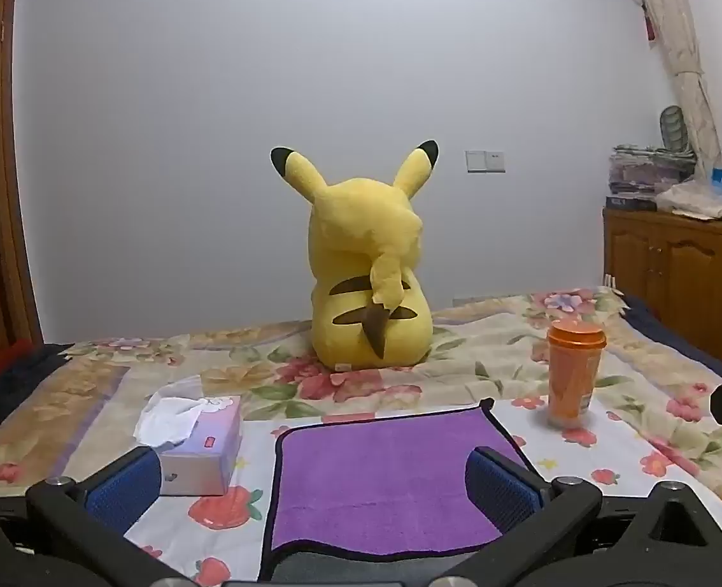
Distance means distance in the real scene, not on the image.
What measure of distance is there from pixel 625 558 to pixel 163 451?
47.9 centimetres

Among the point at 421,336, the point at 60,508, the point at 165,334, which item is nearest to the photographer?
the point at 60,508

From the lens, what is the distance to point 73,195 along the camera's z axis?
1659 millimetres

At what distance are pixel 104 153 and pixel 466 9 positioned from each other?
1.611m

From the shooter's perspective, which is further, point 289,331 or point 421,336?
point 289,331

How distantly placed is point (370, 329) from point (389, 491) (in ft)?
1.277

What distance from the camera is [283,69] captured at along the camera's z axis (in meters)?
1.692

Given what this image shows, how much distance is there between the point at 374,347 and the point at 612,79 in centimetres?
189.8

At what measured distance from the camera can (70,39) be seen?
1.520 metres

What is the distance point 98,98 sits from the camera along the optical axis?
1.597 m

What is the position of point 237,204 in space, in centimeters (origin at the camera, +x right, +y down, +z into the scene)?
(-47.1, -34.7, 176.7)

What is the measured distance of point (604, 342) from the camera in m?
0.546

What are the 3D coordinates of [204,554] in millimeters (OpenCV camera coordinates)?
(-140, 234, 365)

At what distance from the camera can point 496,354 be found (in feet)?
2.965

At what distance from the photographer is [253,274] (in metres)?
1.826

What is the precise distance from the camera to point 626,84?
1840 millimetres

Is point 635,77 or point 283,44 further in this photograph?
point 635,77

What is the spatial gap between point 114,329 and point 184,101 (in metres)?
0.983

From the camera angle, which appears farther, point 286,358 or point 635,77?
point 635,77

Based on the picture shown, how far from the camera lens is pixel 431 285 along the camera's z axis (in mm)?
1938

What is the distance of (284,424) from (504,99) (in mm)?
1712

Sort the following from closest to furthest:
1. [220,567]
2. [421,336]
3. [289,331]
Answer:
[220,567] → [421,336] → [289,331]

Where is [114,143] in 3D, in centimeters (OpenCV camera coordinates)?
(-96.2, -62.6, 164.6)
